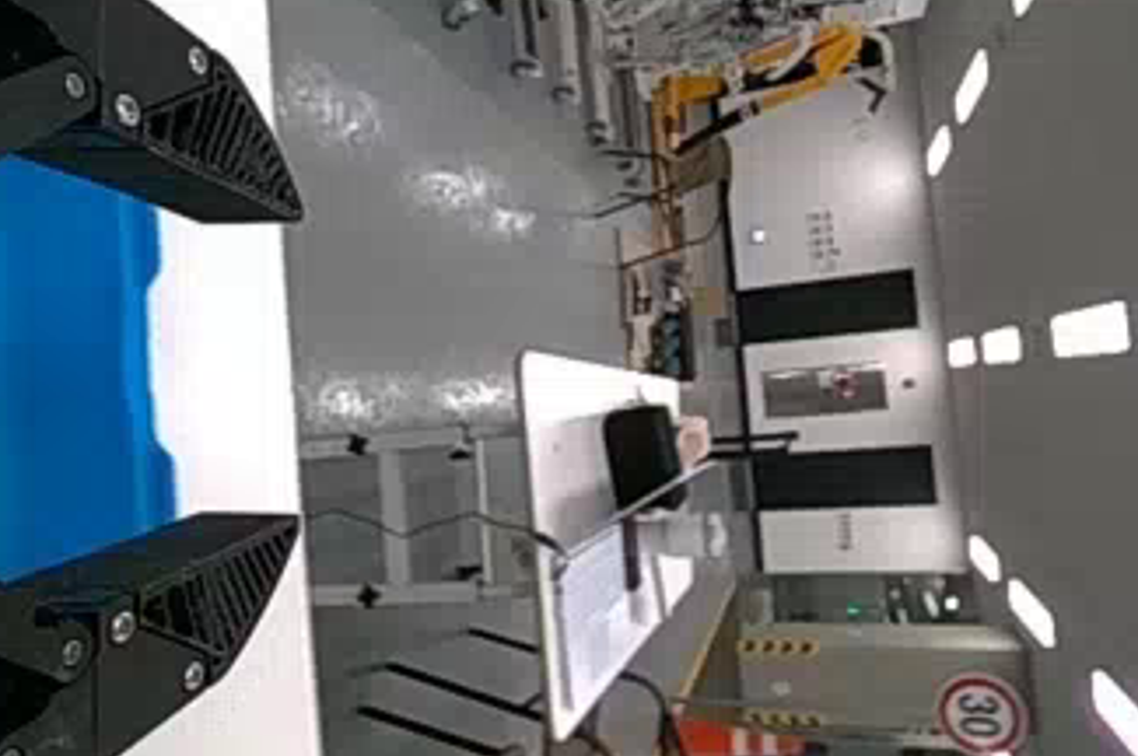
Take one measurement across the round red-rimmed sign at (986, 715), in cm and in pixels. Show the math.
True size ≈ 45.6 cm
Edge pixels: (940, 715), (1027, 715)
Size in pixels = 1027 - 940 = 87 px
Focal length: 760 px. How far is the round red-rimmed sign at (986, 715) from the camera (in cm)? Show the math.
Distance = focal length × true size / size in pixels = 760 × 45.6 / 87 = 398.3 cm
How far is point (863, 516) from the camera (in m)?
8.511
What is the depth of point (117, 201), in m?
0.345
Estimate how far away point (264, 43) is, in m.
0.562
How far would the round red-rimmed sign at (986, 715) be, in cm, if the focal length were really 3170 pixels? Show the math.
Distance = focal length × true size / size in pixels = 3170 × 45.6 / 87 = 1661.5 cm
